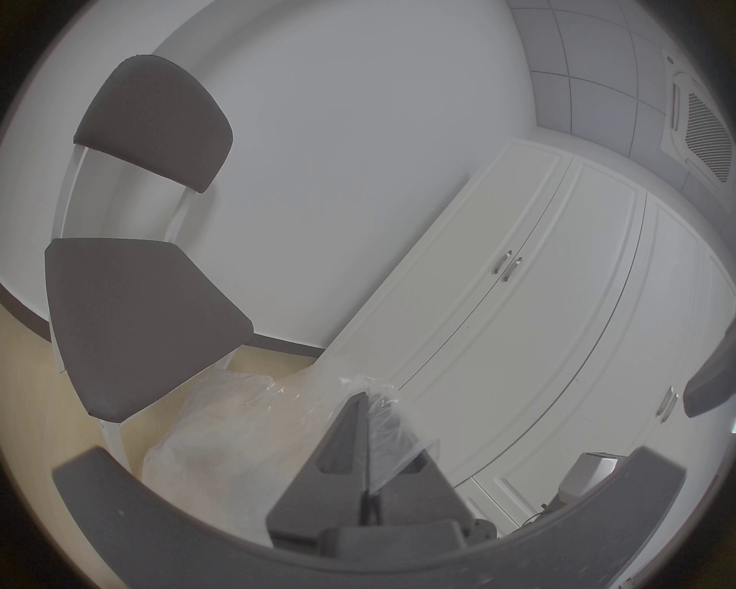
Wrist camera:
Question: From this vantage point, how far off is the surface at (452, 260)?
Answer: 0.755 metres

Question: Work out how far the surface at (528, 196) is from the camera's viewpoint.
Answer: 0.632 metres

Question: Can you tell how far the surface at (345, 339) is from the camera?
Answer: 0.930 metres

